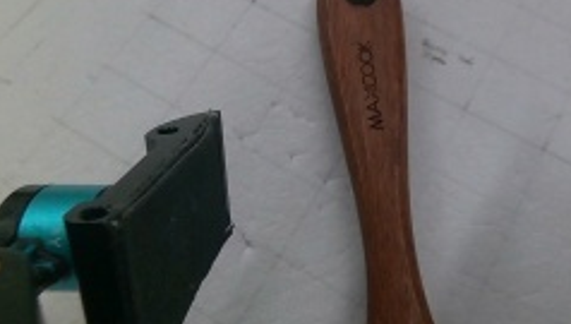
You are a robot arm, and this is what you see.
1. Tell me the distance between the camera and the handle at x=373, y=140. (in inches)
4.9
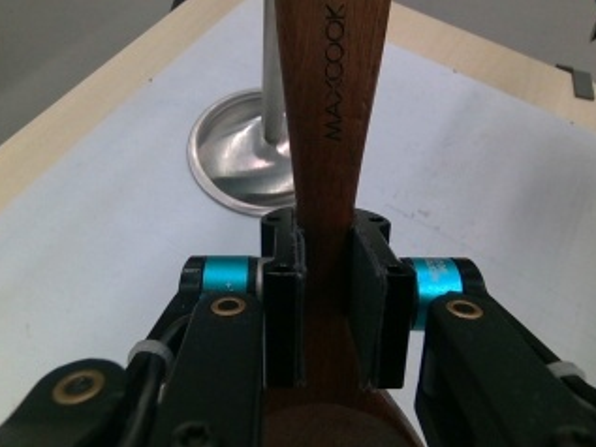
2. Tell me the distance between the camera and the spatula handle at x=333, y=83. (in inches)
3.2
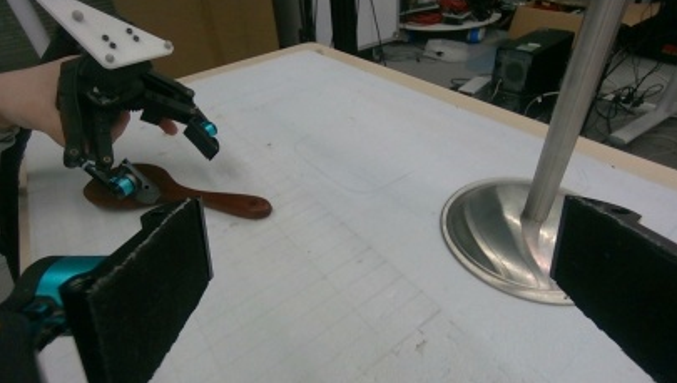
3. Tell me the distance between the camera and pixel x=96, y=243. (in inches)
13.2
